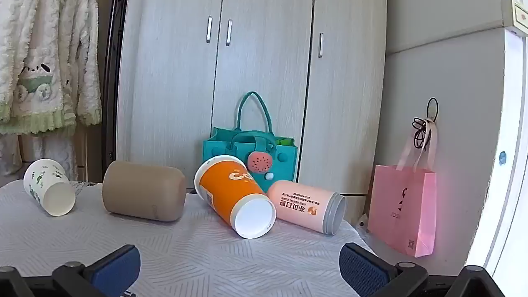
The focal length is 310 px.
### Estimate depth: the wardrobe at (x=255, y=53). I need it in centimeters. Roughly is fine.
108 centimeters

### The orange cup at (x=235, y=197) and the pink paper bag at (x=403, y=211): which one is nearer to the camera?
The orange cup

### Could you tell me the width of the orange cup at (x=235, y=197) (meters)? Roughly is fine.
0.07 meters

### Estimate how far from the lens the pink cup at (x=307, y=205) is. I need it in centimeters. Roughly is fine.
43 centimeters

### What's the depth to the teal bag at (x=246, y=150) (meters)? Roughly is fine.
0.96 meters

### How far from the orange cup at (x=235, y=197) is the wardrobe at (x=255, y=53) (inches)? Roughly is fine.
33 inches

